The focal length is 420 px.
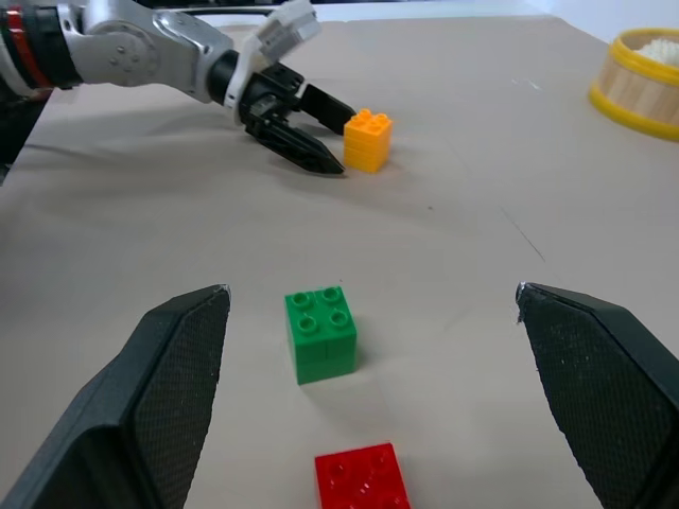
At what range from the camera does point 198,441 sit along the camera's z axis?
7.8 cm

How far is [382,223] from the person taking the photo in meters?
0.323

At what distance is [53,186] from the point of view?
0.337 meters

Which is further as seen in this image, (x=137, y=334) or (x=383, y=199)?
(x=383, y=199)

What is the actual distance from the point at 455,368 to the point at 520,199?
186mm

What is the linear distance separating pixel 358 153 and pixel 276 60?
0.349 ft

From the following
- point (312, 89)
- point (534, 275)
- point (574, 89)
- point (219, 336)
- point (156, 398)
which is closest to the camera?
point (156, 398)

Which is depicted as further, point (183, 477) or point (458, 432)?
point (458, 432)

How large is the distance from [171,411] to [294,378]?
16.4 cm

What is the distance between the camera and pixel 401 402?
0.711 feet

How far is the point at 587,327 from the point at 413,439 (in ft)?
0.481

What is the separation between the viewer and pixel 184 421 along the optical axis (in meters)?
0.072

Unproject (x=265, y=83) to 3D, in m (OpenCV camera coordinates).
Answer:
(-0.057, -0.144, 0.351)

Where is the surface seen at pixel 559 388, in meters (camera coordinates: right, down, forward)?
(0.046, 0.027, 0.084)

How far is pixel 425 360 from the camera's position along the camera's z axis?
0.236 m

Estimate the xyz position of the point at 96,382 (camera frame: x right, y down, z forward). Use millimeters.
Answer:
(-36, 20, 63)

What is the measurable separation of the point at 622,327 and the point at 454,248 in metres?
0.236

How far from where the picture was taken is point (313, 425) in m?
0.206

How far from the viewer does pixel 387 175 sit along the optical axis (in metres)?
0.370

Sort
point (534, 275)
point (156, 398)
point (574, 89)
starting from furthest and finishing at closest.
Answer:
point (574, 89) → point (534, 275) → point (156, 398)

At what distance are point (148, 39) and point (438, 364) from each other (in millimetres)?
320

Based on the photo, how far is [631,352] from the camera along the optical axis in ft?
0.218
